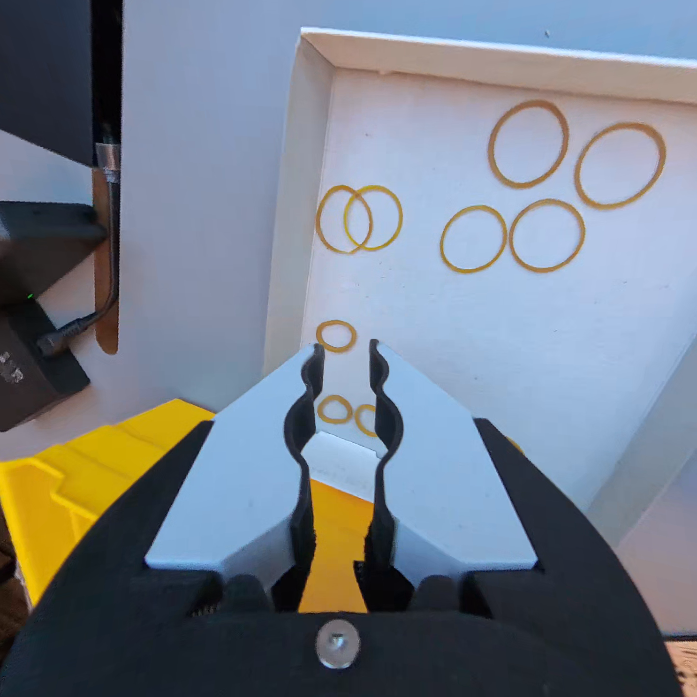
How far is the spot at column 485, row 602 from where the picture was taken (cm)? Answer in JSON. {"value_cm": 5.5}
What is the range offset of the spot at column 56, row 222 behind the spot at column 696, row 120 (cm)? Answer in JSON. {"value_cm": 7.3}
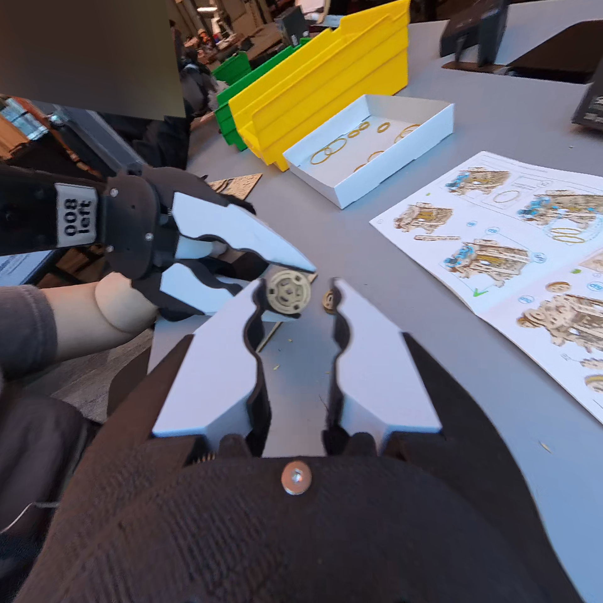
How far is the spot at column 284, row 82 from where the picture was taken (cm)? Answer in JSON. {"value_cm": 52.6}
